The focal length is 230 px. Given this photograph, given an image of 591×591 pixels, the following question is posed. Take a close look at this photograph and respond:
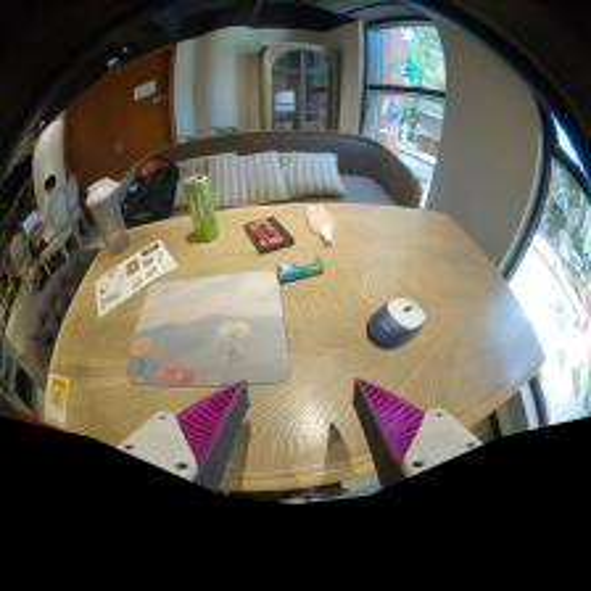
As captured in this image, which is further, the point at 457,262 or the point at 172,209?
the point at 172,209

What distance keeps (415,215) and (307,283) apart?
0.491m

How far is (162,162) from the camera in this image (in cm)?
121.2

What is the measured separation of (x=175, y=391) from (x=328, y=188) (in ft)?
3.812

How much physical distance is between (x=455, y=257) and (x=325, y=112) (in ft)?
8.990

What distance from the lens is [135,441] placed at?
0.064m

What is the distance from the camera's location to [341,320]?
361 millimetres

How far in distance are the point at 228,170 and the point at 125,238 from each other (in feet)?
2.812

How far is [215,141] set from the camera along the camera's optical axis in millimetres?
1238

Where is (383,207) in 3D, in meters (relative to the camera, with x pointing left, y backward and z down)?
(-0.279, -0.658, -0.278)

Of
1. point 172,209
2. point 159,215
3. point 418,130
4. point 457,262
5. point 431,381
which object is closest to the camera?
point 431,381

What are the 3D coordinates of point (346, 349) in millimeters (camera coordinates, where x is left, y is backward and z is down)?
(-74, -325, 80)

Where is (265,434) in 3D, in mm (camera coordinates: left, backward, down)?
(37, -241, 168)

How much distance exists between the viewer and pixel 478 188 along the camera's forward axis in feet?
2.511

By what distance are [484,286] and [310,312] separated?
0.447 m

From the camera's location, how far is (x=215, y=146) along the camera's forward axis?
125.3cm

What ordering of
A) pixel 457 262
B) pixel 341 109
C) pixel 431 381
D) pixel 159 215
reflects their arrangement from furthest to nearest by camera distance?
pixel 341 109 > pixel 159 215 > pixel 457 262 > pixel 431 381

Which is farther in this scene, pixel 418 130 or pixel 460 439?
pixel 418 130

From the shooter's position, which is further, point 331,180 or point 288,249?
point 331,180

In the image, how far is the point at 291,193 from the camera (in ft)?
3.788

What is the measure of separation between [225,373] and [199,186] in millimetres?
367

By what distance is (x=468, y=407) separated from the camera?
0.241 m

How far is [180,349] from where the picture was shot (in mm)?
317
